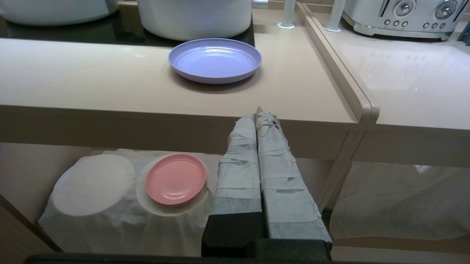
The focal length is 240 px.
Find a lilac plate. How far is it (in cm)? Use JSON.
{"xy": [211, 61], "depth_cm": 52.4}
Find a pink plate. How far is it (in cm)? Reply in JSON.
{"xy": [175, 182], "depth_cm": 75.8}
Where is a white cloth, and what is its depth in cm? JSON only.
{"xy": [404, 201], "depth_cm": 73.1}
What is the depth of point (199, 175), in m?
0.77
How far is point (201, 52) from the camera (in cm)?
54.4
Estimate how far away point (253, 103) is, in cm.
41.1
